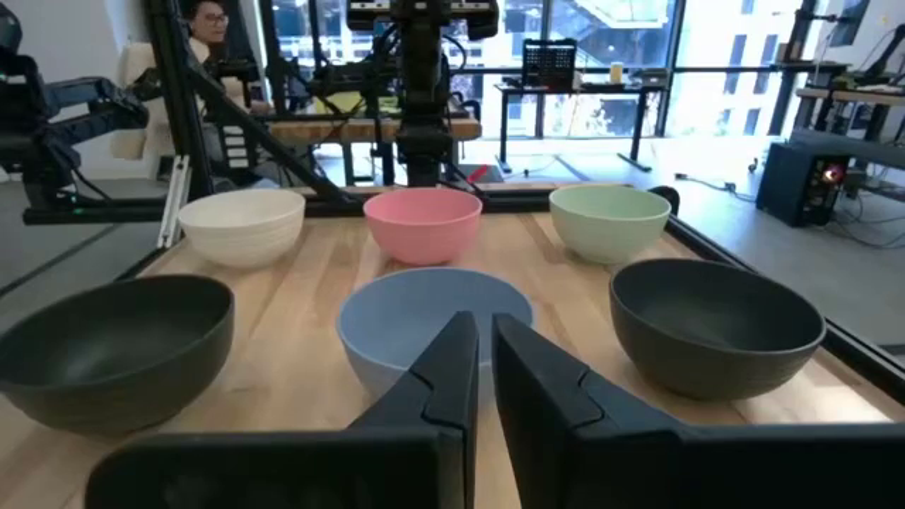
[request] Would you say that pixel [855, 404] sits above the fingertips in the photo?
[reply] No.
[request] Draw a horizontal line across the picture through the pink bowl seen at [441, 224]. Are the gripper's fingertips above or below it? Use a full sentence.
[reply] The gripper's fingertips appear below the pink bowl seen at [441, 224] in the picture.
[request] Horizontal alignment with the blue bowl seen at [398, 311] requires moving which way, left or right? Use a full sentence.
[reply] For alignment with the blue bowl seen at [398, 311], the direction of travel is left.
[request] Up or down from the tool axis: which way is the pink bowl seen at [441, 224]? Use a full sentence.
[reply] To aim directly at the pink bowl seen at [441, 224], the end effector must shift, in its own frame, down.
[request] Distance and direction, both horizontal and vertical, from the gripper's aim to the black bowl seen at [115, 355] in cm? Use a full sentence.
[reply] Pointing the fingers straight at the black bowl seen at [115, 355] calls for a shift of 28.3 centimeters to the left and 15.1 centimeters down.
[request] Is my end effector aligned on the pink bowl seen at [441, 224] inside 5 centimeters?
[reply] no
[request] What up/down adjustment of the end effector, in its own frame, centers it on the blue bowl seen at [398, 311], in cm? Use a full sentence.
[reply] The up/down offset of the blue bowl seen at [398, 311] from the tool axis, in the gripper frame, is 13.0 centimeters down.
